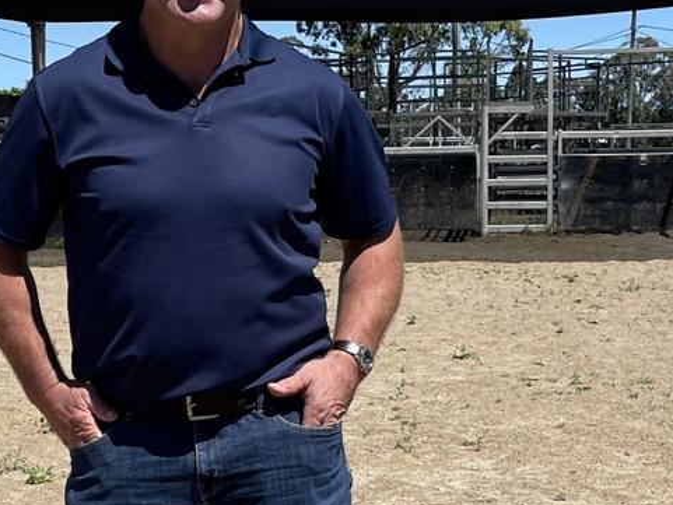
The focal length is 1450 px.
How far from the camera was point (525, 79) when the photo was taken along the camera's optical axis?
20.2 metres

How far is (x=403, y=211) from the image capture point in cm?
1913

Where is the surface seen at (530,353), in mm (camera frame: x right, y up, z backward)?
(1182, -618, -9084)

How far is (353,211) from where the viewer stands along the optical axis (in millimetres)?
2406

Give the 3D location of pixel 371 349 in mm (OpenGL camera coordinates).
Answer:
(56, -159, -2415)

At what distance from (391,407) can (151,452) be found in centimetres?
515

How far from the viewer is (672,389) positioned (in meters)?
7.78

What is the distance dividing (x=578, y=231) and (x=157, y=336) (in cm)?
1676

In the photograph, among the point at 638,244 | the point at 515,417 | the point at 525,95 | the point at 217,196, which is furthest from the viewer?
the point at 525,95

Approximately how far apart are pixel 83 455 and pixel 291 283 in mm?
423

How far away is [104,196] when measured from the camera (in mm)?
2177

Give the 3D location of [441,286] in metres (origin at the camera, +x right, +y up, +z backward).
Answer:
(0.92, -0.30, -13.01)

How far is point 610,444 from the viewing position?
21.3ft

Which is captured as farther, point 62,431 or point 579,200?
point 579,200

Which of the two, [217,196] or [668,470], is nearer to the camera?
[217,196]

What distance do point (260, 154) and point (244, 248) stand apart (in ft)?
0.48

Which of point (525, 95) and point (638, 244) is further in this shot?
point (525, 95)

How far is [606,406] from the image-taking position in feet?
24.1

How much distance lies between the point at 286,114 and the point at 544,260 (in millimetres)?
13340

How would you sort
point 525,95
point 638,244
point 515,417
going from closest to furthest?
point 515,417 → point 638,244 → point 525,95

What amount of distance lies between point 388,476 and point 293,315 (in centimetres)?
377

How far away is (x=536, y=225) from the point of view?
60.8 feet

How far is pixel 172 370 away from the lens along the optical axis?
2.18 metres
